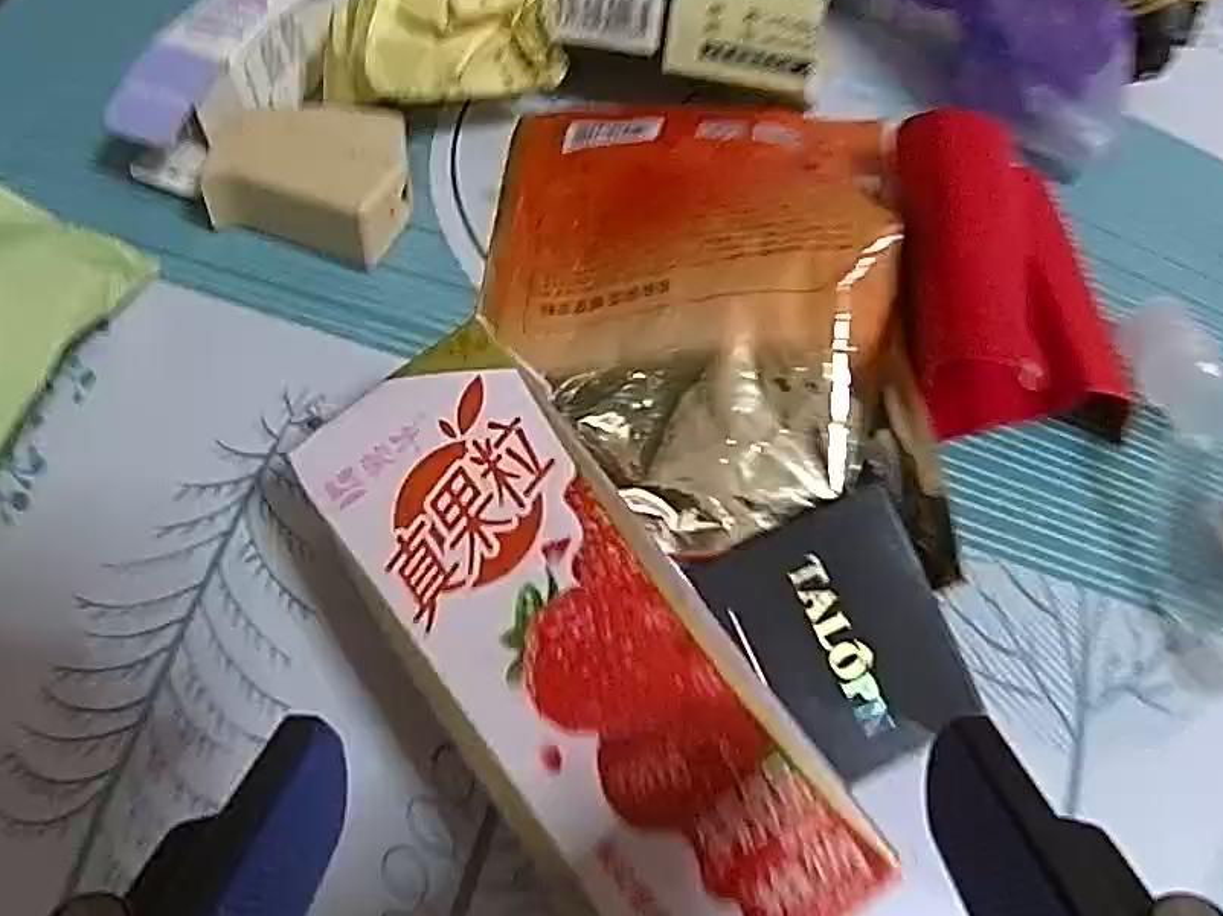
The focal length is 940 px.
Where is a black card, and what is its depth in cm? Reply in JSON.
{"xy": [830, 650], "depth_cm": 19.8}
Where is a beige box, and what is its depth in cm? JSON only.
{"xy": [313, 176], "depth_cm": 23.3}
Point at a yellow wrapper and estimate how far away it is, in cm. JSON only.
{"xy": [435, 29], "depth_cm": 24.3}
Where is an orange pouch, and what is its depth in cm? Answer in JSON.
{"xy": [694, 237], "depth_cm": 23.1}
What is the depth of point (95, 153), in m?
0.266
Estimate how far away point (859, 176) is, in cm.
23.9
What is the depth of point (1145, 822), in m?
0.193
